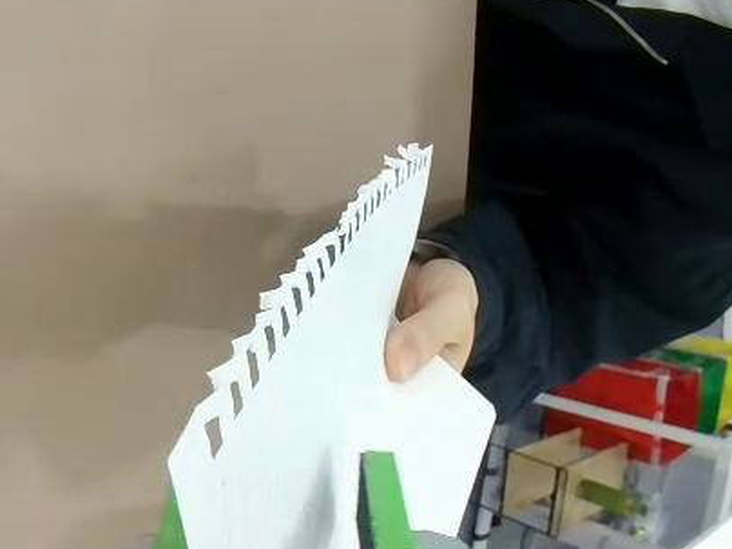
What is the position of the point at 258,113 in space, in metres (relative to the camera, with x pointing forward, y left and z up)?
(0.382, 0.063, 0.096)

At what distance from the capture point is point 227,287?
37.8 cm

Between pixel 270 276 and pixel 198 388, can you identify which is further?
pixel 270 276

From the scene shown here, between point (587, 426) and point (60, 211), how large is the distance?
199.2 cm

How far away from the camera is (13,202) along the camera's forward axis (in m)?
0.295

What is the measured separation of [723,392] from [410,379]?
7.709 ft

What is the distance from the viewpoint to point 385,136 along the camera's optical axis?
0.446 meters

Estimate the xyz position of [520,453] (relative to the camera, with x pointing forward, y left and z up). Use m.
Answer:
(1.838, -0.455, -0.515)

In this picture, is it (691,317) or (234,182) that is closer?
(234,182)

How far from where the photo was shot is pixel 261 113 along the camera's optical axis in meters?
0.384

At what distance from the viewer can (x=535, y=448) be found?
189.4cm

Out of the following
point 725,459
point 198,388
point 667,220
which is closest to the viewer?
point 198,388

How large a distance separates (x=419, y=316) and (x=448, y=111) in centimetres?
25.5

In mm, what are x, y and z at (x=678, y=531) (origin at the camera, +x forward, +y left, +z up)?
(1833, -1010, -797)

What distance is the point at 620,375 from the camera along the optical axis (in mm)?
1946

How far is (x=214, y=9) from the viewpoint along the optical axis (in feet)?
1.170

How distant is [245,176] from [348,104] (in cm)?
9.1

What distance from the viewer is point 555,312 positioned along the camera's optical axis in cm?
49.6

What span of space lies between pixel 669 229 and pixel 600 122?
10.0 centimetres

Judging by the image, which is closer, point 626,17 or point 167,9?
point 167,9

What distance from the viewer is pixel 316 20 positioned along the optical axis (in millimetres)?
402

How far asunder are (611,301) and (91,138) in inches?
14.75

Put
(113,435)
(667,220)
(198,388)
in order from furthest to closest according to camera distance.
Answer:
(667,220) → (198,388) → (113,435)
